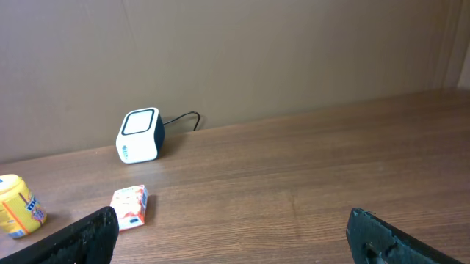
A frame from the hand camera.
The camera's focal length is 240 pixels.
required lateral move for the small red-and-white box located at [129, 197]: left
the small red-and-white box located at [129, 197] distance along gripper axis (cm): 22.8
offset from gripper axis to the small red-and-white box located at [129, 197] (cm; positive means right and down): [-16.7, 18.3]
